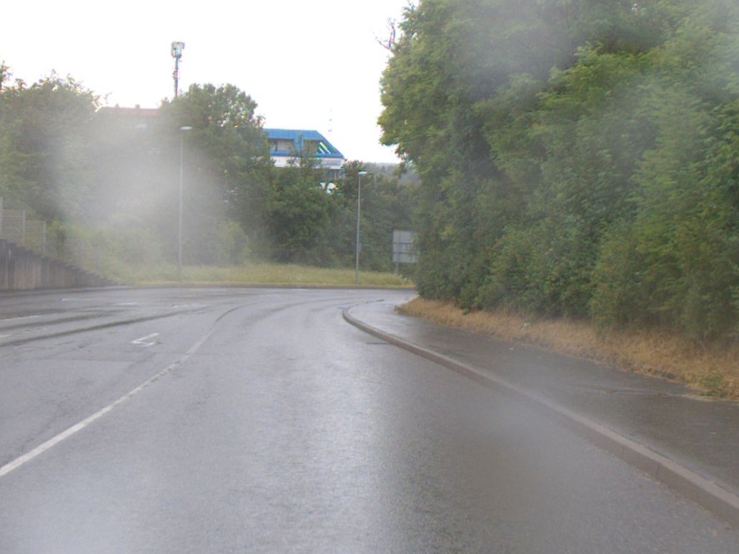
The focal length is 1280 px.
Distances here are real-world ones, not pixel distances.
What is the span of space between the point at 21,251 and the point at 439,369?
2888 centimetres

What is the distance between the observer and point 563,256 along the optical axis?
990 inches

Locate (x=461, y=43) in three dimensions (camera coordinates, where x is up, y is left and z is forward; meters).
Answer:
(5.84, -2.42, 33.55)

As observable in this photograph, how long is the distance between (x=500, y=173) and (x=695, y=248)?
18.5 m

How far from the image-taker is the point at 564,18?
101 ft

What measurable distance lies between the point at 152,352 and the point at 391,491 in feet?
42.7

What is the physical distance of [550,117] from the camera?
27898mm

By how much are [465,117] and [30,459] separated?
27.3 metres

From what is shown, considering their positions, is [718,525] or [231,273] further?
[231,273]

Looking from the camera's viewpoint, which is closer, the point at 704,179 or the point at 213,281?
the point at 704,179

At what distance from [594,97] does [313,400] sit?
1193 cm

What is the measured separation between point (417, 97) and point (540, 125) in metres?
9.80

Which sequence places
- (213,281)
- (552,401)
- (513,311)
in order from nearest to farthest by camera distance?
1. (552,401)
2. (513,311)
3. (213,281)

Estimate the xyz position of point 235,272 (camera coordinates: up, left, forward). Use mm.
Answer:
(266, 7933, 75872)

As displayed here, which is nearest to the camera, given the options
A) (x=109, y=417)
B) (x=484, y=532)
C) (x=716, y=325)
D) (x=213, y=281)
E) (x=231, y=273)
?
(x=484, y=532)

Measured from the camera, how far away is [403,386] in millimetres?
16582

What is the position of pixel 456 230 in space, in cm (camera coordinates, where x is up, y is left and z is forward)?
(136, -268, 3916)

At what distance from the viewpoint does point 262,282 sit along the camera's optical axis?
7643 centimetres

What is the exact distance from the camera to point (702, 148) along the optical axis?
61.6 feet

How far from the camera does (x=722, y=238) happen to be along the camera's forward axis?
55.7ft

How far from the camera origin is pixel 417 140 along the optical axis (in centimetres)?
4598

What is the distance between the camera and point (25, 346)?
2221 centimetres
